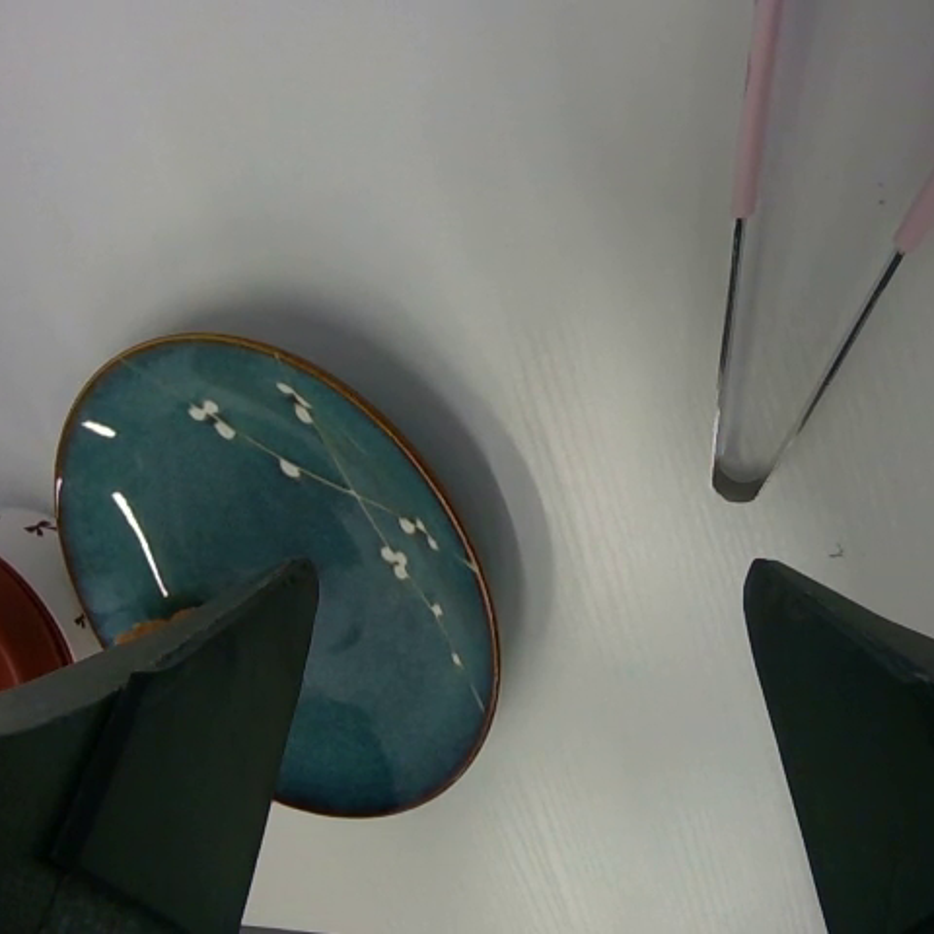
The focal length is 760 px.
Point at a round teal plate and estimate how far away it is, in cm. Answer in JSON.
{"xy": [215, 458], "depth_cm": 30.9}
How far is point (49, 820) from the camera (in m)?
0.069
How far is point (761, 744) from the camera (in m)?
0.273
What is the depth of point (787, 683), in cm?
12.6
